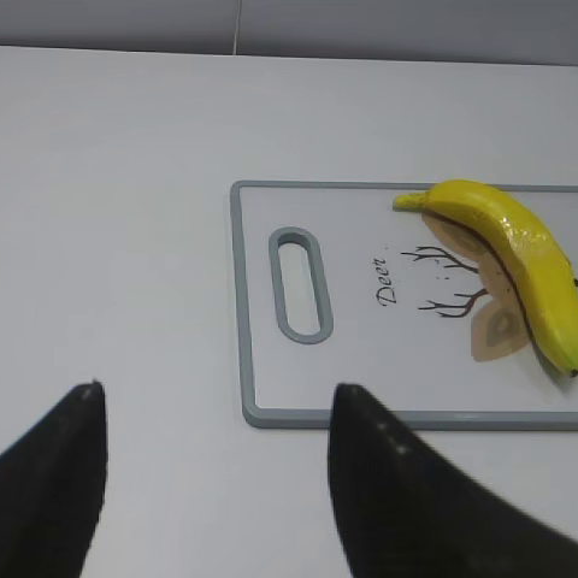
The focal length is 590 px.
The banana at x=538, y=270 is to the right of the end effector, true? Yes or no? Yes.
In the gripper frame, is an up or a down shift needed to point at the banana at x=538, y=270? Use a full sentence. In the gripper frame, the vertical direction toward the banana at x=538, y=270 is down.
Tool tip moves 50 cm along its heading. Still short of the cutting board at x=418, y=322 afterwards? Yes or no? No.
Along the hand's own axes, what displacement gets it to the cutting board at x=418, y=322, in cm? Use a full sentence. The hand-frame displacement from the fingertips to the cutting board at x=418, y=322 is 14.8 cm right, 11.0 cm down and 28.5 cm forward.
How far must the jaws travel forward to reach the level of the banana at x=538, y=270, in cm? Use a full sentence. Depth-wise, along the approach, the banana at x=538, y=270 lies in front of the fingers by 29.5 cm.
